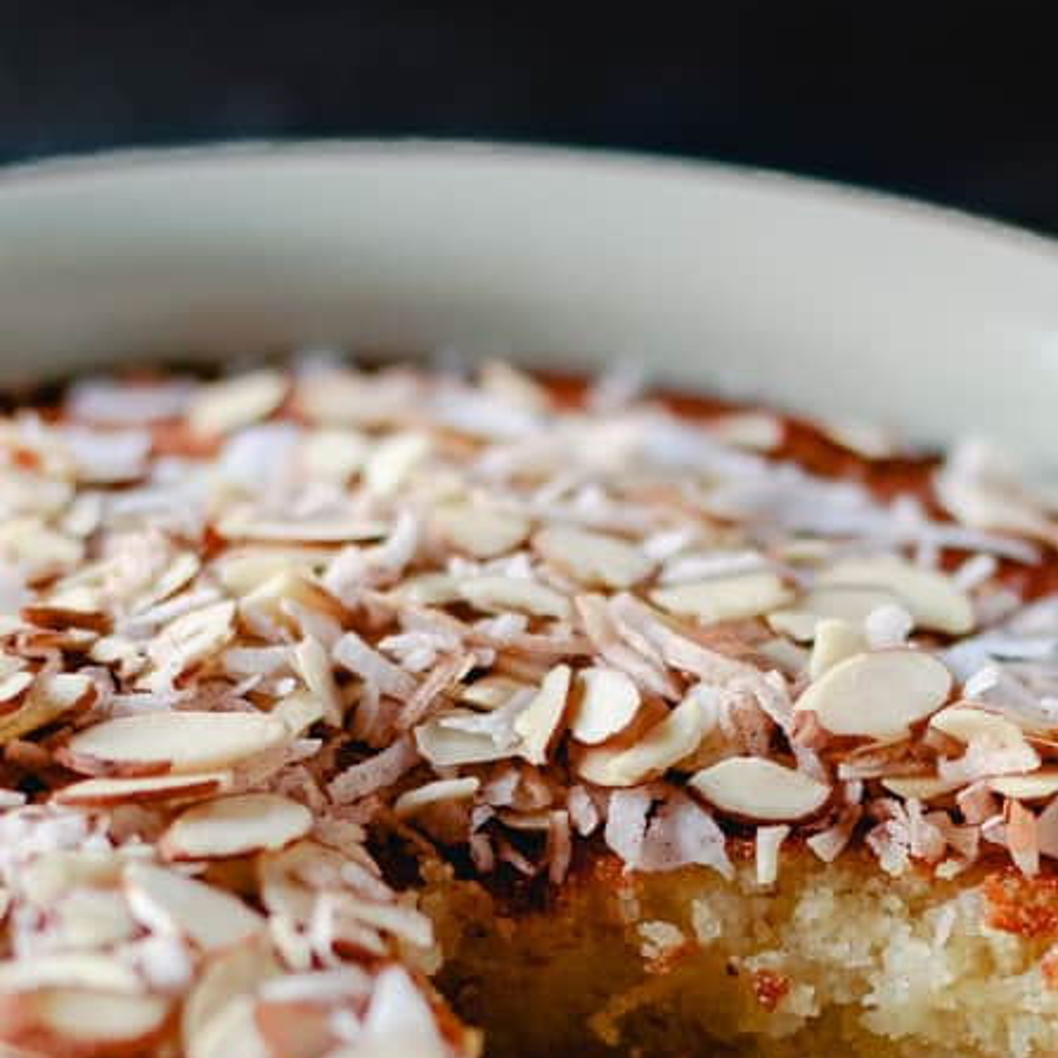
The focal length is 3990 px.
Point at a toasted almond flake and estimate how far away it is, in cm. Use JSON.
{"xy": [173, 742], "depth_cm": 36.8}
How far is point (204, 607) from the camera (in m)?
0.390
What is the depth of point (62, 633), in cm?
38.5
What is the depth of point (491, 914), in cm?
38.9
